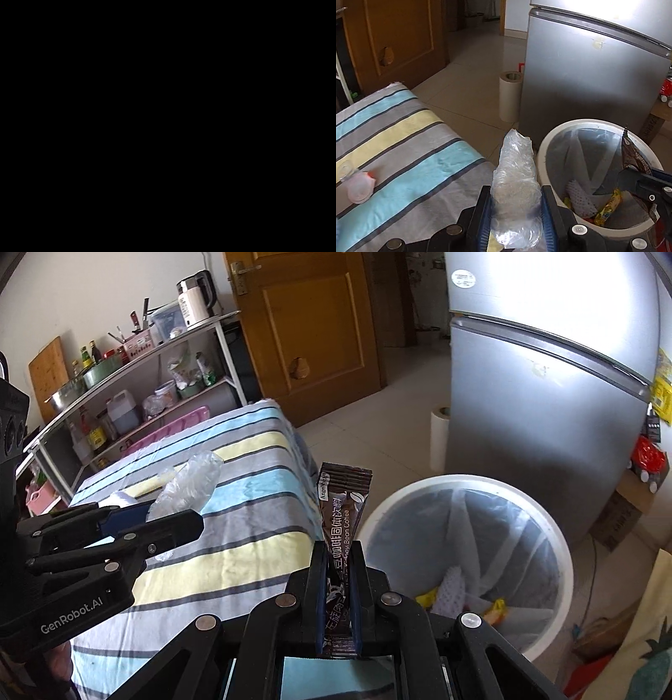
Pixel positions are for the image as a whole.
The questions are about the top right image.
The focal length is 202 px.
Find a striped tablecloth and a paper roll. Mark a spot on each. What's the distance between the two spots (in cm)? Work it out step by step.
Striped tablecloth: pixel (398, 159), depth ≈ 23.4 cm
Paper roll: pixel (509, 95), depth ≈ 96.2 cm
Gap across the image ≈ 26.4 cm
Depth gap = 96.2 − 23.4 = 72.8 cm
Straight-line distance = √(gap across the image² + depth gap²) = √(26.4² + 72.8²) = 77.4 cm
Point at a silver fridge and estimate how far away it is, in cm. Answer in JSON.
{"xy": [605, 40], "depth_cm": 49.8}
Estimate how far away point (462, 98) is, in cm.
122.4
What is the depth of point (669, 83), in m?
0.720
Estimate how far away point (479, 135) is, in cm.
99.8
